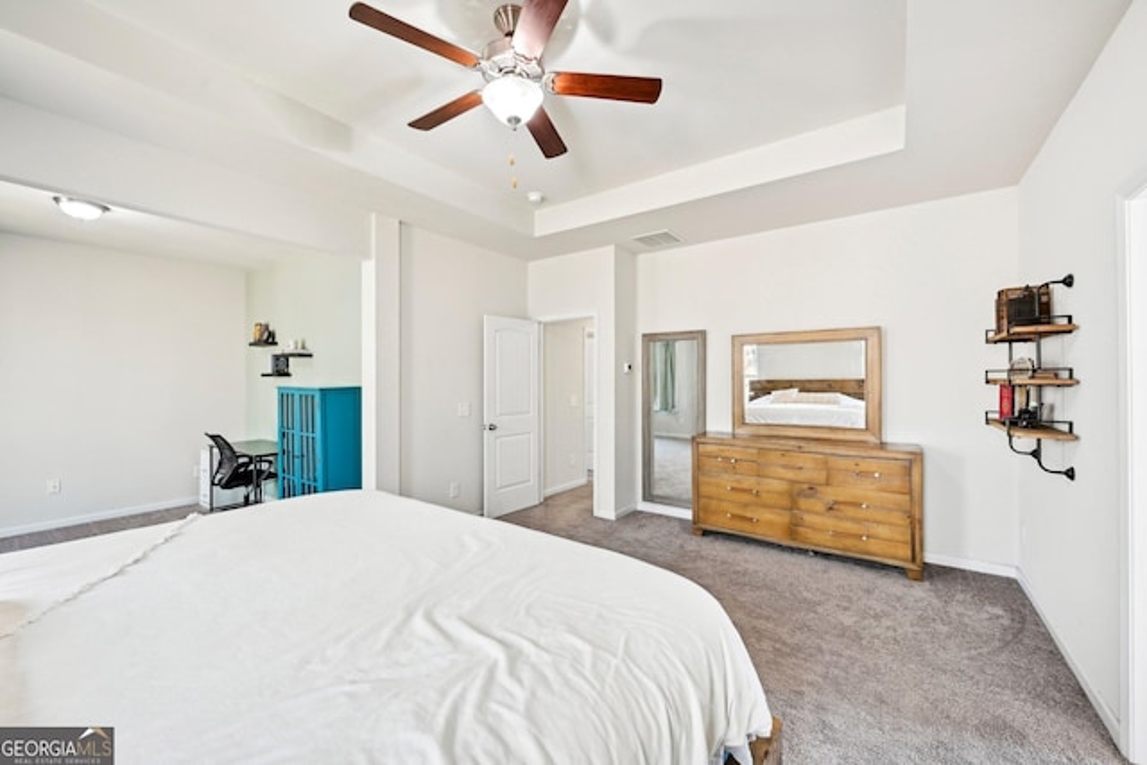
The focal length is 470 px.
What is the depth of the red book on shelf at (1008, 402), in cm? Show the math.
Opposite edges: (1006, 384), (1006, 420)
True size: about 20.4 cm
Size in pixels = 420 - 384 = 36 px
Distance from the camera = focal length * true size / size in pixels = 470 * 20.4 / 36 = 266.3 cm
